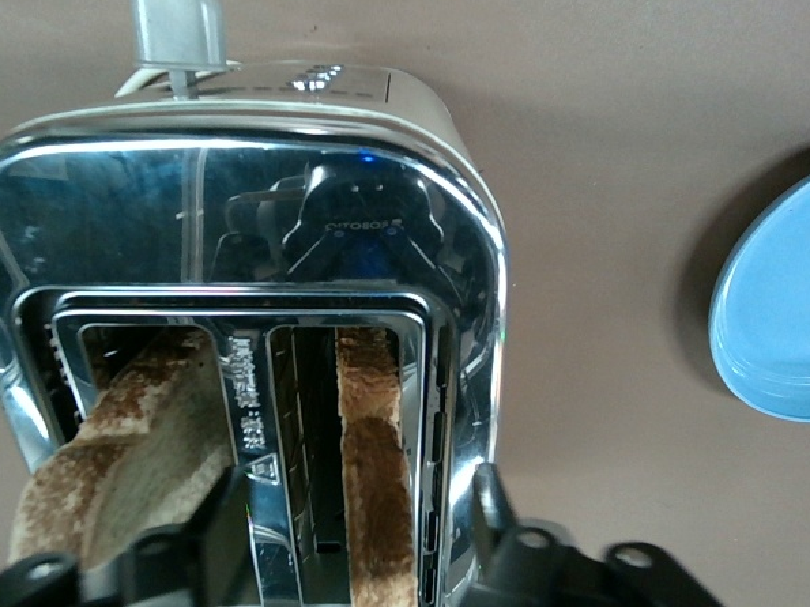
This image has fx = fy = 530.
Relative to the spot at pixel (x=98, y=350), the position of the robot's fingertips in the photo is lower.
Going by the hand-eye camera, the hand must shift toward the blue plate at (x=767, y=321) up.
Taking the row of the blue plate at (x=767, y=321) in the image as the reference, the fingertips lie below it.
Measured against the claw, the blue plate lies right.
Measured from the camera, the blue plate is 0.348 meters away.
